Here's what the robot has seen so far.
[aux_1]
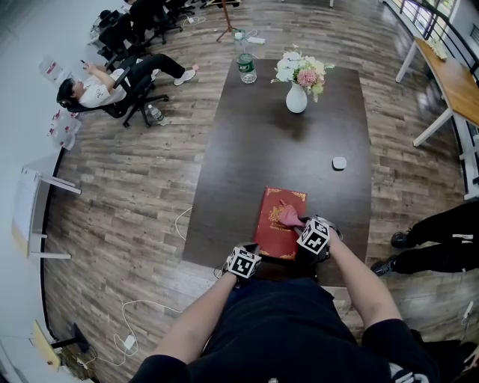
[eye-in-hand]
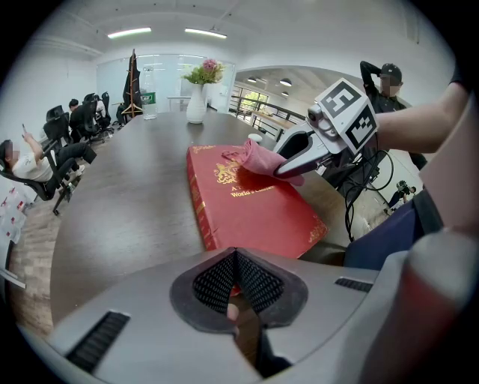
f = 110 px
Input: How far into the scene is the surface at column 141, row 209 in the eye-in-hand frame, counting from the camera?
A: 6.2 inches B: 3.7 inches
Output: A
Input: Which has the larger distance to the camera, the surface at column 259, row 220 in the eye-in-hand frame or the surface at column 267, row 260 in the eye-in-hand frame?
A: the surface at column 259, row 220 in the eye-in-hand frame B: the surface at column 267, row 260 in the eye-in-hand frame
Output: A
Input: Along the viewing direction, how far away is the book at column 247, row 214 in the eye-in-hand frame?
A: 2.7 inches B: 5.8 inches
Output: B
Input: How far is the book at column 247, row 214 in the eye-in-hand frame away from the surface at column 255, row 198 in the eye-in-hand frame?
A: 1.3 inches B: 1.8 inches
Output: A
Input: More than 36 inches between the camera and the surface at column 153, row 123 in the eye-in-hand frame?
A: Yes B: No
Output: B
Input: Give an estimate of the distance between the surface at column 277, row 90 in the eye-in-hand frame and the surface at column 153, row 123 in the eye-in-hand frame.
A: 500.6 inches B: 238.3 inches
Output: B
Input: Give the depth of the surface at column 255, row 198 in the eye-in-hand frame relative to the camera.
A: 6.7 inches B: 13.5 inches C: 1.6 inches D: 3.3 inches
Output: A
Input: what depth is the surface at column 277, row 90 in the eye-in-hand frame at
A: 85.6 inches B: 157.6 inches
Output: B
